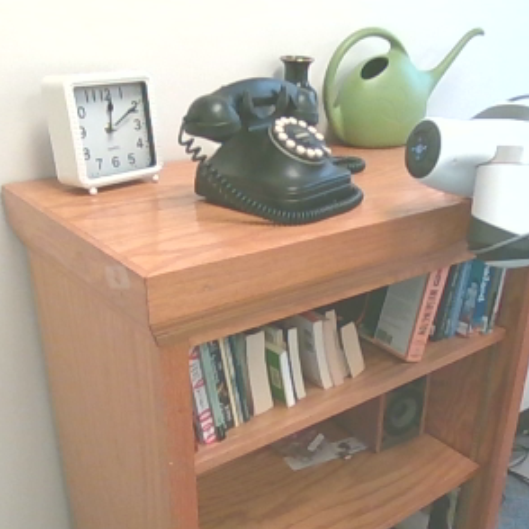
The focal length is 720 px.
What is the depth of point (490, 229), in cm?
81.9
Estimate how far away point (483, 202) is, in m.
0.827
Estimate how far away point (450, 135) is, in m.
0.825
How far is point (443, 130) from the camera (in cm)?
82.8
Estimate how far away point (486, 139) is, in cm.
81.2
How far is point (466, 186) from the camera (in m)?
0.883
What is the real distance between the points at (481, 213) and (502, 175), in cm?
4.8
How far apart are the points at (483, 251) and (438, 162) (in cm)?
11.5
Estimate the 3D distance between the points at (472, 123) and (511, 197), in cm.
10.2
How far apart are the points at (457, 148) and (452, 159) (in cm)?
1.3
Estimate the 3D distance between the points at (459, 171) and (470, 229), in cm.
7.0
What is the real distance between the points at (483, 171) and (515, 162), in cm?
4.1
